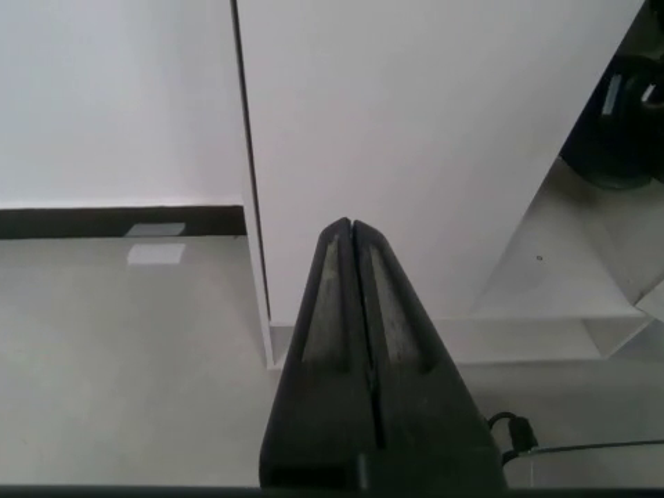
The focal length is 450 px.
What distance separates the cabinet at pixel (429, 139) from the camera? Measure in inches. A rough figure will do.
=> That's 12 in.
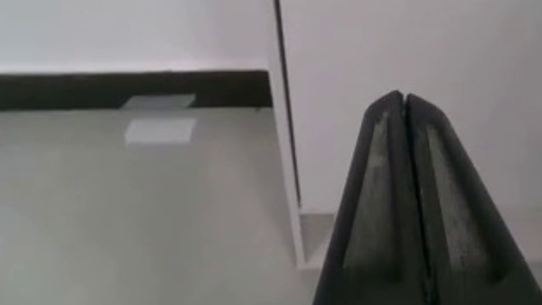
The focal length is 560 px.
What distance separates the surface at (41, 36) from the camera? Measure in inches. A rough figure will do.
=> That's 24 in.
